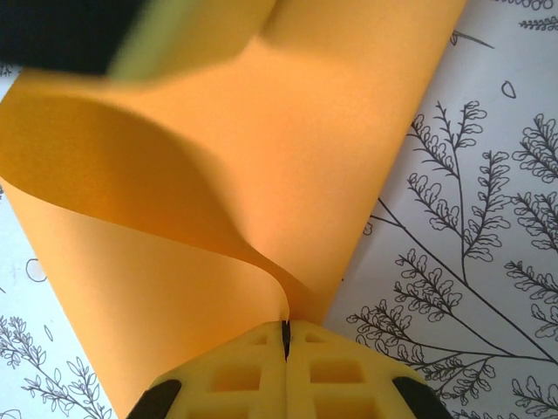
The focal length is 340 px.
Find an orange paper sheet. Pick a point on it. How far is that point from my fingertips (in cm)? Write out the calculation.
Where the fingertips would meet: pixel (285, 339), depth ~ 9.3 cm
Orange paper sheet: pixel (193, 207), depth ~ 9.2 cm
Ahead = object depth - fingertip depth = 9.2 - 9.3 = -0.1 cm
Right of the fingertips ~ -2.5 cm
Down from the fingertips ~ -3.6 cm
Distance = sqrt(ahead**2 + right**2 + down**2) = sqrt((-0.1)**2 + (-2.5)**2 + (-3.6)**2) = 4.4 cm
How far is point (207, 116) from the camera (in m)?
0.088
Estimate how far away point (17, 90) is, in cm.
8.9
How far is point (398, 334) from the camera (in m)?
0.089
